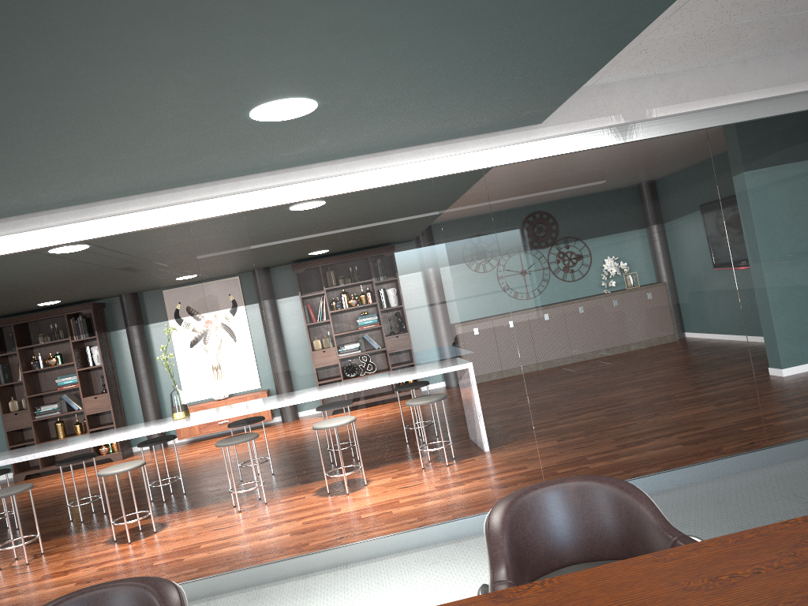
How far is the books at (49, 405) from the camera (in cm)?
874.6
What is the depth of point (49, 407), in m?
8.73
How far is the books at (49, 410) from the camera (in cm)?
874.5
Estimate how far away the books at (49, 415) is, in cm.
874.6
